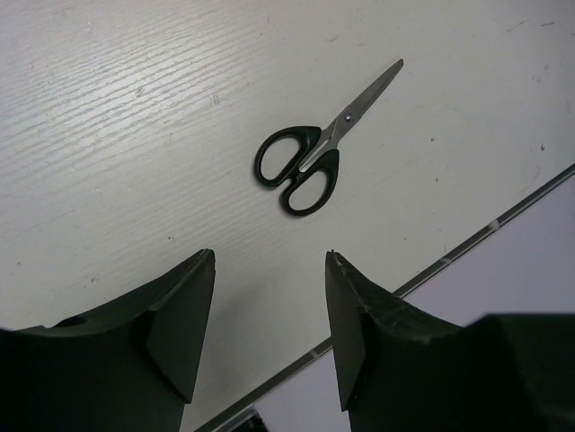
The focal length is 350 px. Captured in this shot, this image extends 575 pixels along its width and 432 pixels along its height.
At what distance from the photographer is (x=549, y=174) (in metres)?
0.360

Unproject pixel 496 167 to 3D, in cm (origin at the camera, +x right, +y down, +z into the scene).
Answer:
(20.6, -4.9, 33.4)

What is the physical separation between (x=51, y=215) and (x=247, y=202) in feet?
0.405

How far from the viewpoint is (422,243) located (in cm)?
31.2

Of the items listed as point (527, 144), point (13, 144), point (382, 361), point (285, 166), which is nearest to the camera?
point (382, 361)

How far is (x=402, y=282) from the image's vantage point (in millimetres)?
308

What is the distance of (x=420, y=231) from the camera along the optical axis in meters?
0.309

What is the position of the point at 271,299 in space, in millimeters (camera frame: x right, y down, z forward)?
(-7, 60, 268)

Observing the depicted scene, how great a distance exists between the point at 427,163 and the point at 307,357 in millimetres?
193

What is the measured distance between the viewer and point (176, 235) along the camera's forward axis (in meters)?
0.240

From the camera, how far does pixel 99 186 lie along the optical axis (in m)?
0.221

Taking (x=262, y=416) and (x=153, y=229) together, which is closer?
(x=153, y=229)

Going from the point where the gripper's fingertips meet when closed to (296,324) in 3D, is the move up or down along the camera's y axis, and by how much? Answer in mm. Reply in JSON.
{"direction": "down", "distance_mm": 66}

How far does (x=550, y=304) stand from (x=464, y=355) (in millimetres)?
437

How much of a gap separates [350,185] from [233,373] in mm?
170

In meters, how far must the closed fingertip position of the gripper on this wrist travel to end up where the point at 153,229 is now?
0.117

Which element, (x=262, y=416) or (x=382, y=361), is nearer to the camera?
(x=382, y=361)

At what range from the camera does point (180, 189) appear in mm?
238

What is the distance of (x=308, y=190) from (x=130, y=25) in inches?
6.30

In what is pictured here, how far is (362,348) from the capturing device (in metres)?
0.075

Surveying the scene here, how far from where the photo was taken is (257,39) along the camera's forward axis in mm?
245

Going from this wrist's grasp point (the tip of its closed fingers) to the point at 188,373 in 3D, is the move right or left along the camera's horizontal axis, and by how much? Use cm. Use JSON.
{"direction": "left", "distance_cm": 2.4}

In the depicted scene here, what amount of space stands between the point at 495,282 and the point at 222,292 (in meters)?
0.269

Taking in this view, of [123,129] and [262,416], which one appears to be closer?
[123,129]

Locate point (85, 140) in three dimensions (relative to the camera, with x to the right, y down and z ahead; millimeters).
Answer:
(-120, -48, 216)

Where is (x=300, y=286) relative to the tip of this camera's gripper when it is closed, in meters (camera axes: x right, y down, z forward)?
(0.021, 0.035, 0.126)

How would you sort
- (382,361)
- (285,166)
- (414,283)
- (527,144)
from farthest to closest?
(527,144) > (414,283) > (285,166) > (382,361)
